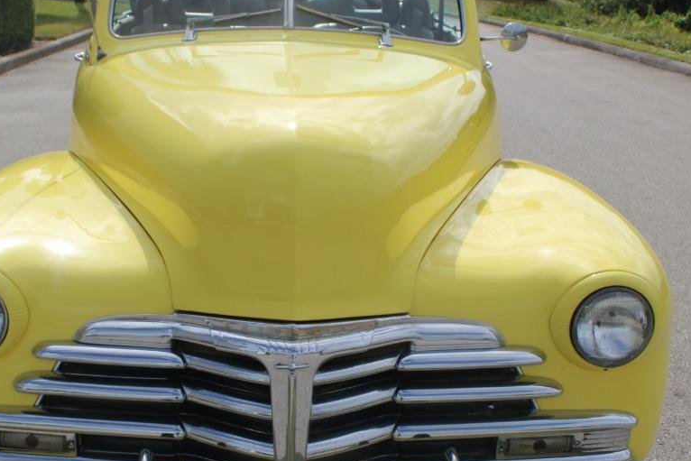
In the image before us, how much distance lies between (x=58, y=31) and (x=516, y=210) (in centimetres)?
1828

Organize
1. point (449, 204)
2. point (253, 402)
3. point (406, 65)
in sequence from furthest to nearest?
1. point (406, 65)
2. point (449, 204)
3. point (253, 402)

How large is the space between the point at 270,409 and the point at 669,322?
1.07 metres

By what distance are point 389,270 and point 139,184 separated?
0.81 meters

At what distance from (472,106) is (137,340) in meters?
1.53

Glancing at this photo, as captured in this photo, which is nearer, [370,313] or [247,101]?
[370,313]

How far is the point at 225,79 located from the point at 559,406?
1.46 metres

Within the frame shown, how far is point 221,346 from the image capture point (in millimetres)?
2331

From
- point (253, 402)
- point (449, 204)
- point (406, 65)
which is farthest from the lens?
point (406, 65)

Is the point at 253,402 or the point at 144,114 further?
the point at 144,114

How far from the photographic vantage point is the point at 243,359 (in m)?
2.37

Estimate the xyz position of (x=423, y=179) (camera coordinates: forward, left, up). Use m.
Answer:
(2.80, -0.22, 0.15)

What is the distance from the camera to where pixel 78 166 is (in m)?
3.21

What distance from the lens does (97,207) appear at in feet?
9.18

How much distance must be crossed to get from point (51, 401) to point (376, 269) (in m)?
0.88

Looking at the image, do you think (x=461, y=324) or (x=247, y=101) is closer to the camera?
(x=461, y=324)

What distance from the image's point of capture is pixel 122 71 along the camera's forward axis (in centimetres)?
345

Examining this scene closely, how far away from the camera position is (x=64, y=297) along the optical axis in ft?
7.86

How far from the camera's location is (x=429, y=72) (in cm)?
350

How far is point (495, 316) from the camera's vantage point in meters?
2.46

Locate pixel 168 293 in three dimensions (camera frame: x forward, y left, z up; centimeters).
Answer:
(246, 45, -16)

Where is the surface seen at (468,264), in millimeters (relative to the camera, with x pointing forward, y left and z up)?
(2567, -320, -89)

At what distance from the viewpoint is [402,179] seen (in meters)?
2.72
